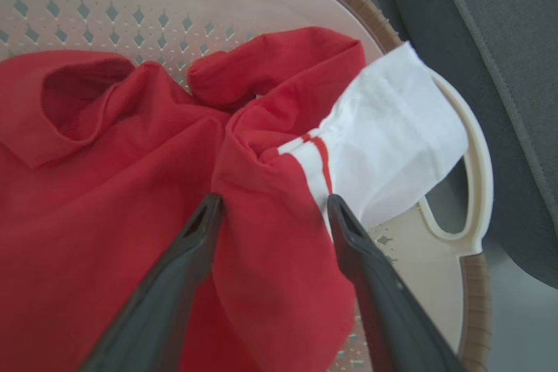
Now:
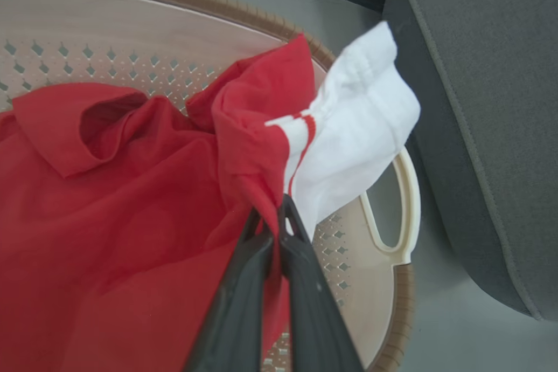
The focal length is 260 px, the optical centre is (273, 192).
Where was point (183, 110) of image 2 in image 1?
[183, 83]
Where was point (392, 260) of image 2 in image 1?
[457, 250]
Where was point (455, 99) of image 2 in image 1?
[492, 58]
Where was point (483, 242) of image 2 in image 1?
[531, 219]
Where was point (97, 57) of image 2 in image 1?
[66, 15]
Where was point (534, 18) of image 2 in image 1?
out of view
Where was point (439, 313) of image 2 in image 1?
hidden
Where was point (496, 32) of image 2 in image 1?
out of view
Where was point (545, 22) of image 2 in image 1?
out of view
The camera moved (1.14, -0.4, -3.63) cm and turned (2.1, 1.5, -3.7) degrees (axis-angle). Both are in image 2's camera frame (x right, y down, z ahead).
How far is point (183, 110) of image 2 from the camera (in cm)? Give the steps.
Same point in image 1: (183, 83)
Lens distortion: small
Corrected for the turn = (183, 83) rotated by (-2.1, -1.5, 3.7) degrees = (184, 87)
Parallax in y = 87 − 110 = -23 px
Pixels from centre = 87 − 192 = -105 px
Depth = (focal length × move down − pixels from centre × move ahead) ÷ parallax = (260 × (-0.4) − (-105) × (-3.63)) ÷ (-23) = (-104 − 381.15) ÷ (-23) = -485.15 ÷ (-23) = 21.1 cm
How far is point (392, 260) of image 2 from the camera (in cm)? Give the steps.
Same point in image 1: (457, 250)
Lens distortion: small
Corrected for the turn = (457, 250) rotated by (-2.1, -1.5, 3.7) degrees = (444, 270)
Parallax in x = 444 − 392 = 52 px
Pixels from centre = 444 − 273 = 171 px
Depth = (focal length × move right − pixels from centre × move ahead) ÷ parallax = (260 × 1.14 − 171 × (-3.63)) ÷ 52 = (296.4 − (-620.73)) ÷ 52 = 917.13 ÷ 52 = 17.6 cm
